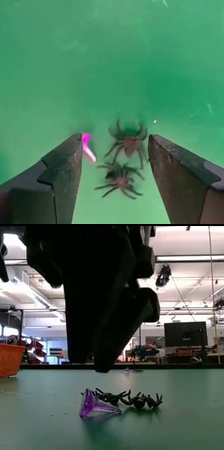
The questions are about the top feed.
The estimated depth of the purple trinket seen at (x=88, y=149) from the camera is 6 inches.
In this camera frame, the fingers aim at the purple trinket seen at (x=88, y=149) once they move down.
